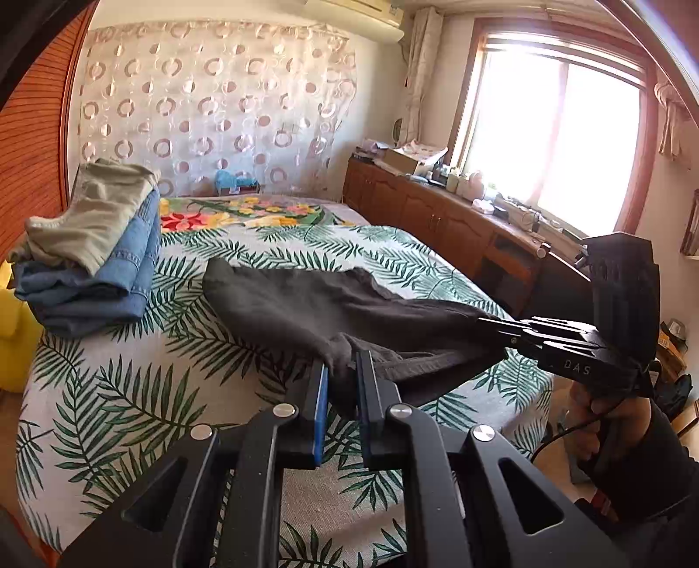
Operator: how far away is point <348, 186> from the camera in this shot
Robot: approximately 2263 mm
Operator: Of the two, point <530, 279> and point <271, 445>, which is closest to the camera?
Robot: point <271, 445>
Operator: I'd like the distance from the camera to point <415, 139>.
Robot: approximately 1958 mm
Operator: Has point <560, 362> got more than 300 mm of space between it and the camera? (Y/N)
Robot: N
